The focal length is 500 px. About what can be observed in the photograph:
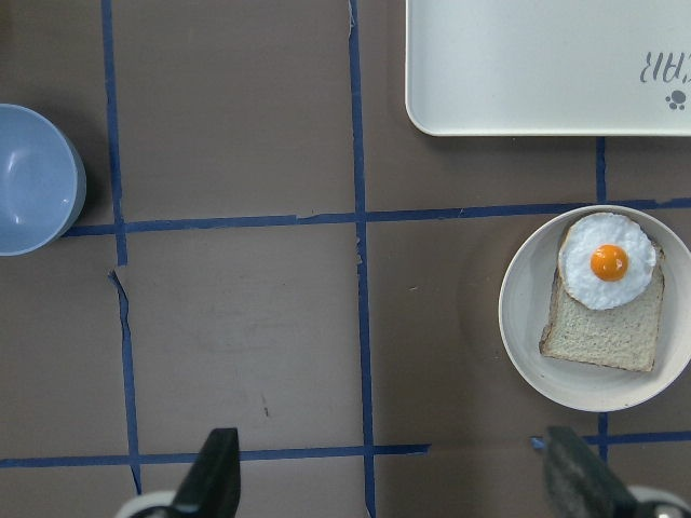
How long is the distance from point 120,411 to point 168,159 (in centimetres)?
26.1

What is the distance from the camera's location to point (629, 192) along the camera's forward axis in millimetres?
495

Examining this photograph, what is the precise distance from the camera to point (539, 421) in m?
0.51

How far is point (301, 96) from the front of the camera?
48.9 centimetres

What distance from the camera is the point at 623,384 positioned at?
19.53 inches

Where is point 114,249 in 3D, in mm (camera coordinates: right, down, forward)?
(-235, -8, 498)

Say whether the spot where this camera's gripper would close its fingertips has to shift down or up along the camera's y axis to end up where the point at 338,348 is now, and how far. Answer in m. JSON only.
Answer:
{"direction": "down", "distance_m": 0.032}

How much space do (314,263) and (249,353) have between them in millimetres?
112

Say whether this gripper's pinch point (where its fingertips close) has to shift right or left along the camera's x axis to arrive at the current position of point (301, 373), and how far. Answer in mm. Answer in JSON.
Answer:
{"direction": "left", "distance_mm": 61}

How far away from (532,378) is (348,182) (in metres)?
0.26

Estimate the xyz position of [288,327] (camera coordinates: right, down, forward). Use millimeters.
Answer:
(-62, 70, 503)

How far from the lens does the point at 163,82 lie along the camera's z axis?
19.20 inches

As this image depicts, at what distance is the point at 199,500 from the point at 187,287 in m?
0.41

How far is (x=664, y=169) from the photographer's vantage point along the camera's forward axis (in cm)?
49.4

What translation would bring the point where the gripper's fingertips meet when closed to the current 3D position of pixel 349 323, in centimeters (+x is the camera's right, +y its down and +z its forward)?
(-1.3, 0.7, 34.2)

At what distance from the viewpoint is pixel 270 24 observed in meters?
0.48

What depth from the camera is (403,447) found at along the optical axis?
511 millimetres

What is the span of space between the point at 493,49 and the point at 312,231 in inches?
9.87

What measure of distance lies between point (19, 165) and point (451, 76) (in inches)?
17.00

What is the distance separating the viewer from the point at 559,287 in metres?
0.48

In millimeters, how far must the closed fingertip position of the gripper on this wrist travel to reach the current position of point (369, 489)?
397

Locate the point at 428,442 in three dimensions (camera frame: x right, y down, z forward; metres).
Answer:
(0.080, 0.189, 0.511)
